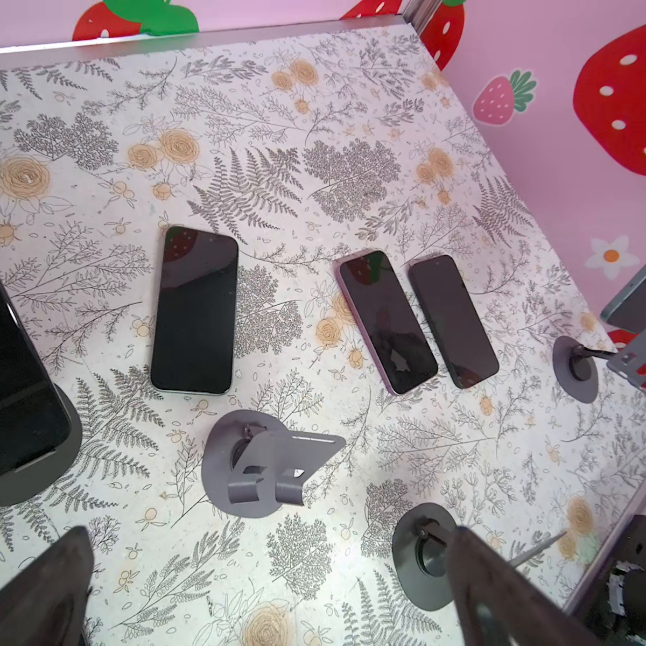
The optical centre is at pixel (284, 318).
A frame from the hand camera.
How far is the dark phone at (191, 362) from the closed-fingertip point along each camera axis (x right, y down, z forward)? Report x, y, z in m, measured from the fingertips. (-0.070, -0.029, 0.212)
